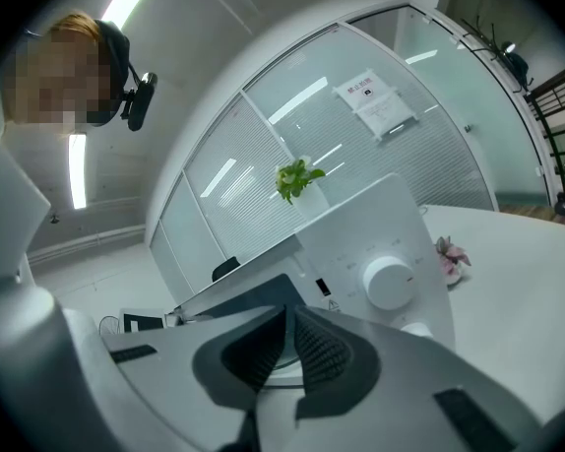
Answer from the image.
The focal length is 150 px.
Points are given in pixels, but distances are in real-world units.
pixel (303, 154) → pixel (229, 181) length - 68.6 cm
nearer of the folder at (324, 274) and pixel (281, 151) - can't see any folder
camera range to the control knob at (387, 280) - 8.4 cm
